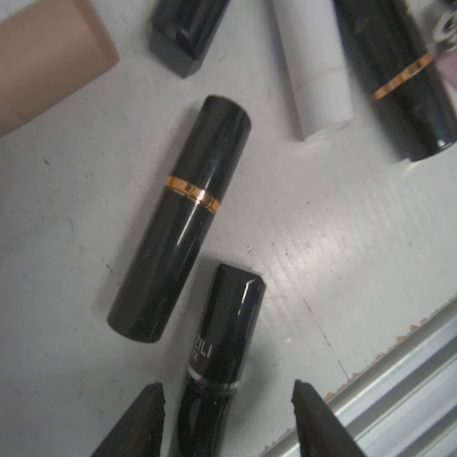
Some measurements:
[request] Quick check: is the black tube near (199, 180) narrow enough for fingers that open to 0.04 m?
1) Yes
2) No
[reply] 1
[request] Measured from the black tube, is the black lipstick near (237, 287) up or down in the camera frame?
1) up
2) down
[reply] 2
